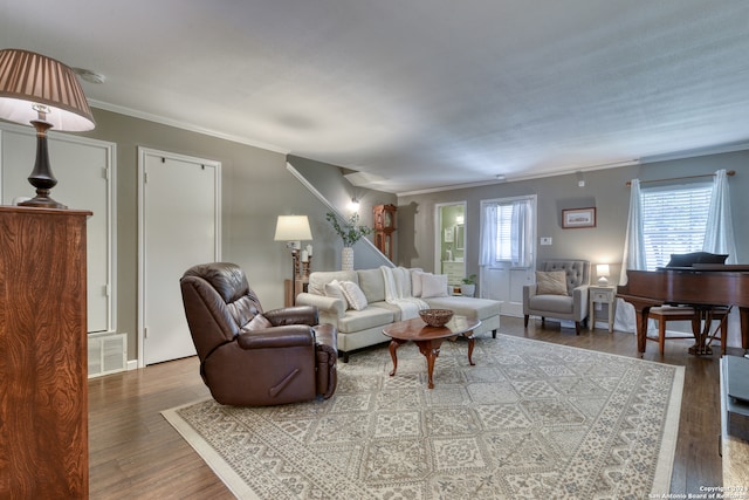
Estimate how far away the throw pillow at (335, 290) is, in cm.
368.4
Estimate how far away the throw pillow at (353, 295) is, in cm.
382.8
